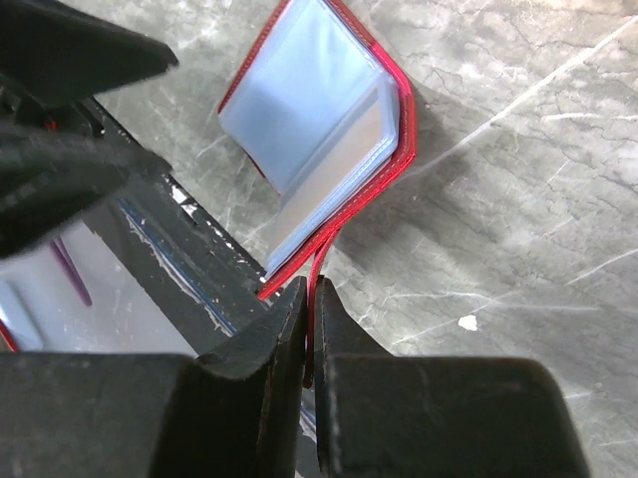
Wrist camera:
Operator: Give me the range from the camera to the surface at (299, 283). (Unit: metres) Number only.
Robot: 0.134
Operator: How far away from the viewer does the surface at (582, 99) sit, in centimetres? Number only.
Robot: 15.1
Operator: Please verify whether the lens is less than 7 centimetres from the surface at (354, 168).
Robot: no
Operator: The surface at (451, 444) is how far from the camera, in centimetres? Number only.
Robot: 2.9
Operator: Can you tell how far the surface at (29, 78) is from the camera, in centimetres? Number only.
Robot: 17.9
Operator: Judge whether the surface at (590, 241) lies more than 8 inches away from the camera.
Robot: no
